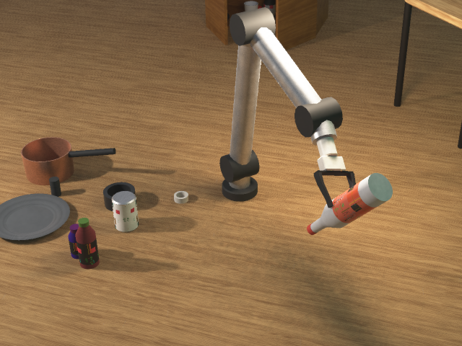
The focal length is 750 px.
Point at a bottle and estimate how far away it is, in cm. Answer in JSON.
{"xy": [86, 245], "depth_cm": 212.3}
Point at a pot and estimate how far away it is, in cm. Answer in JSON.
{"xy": [52, 152], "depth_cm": 267.1}
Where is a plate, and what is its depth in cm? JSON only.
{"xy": [32, 216], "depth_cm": 239.0}
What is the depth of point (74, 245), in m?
2.182
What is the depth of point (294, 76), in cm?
204.5
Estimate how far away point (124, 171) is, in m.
2.621
